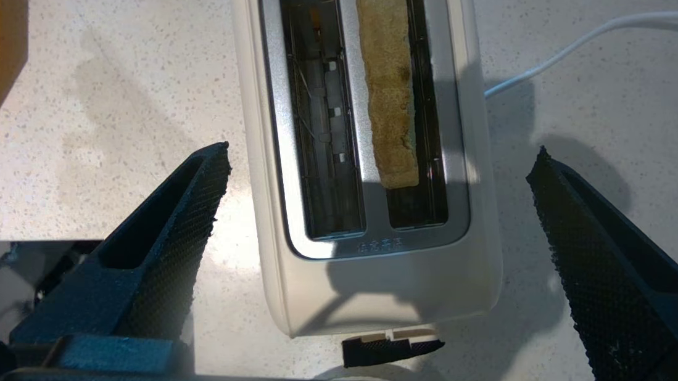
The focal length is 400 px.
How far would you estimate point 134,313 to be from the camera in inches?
2.77

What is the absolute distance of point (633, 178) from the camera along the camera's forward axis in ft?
1.22

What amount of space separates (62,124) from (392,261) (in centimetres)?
34.7

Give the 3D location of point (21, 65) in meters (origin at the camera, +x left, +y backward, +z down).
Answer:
(0.298, -0.371, -0.117)

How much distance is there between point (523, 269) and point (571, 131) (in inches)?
5.42

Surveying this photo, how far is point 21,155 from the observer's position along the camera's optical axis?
37.2 centimetres

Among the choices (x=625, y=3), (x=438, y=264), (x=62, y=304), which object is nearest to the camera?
(x=62, y=304)

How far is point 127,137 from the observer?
372 millimetres

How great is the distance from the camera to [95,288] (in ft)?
0.23

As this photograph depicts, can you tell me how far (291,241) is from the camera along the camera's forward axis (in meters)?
0.20

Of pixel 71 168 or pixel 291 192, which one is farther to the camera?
pixel 71 168

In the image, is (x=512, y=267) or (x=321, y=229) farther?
(x=512, y=267)

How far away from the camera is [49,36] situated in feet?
1.22

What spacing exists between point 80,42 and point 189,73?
0.357ft

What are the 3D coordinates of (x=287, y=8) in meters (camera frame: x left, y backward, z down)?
(0.027, -0.207, -0.096)

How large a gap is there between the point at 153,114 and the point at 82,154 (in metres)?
0.08

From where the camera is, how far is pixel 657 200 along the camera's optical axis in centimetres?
37.1
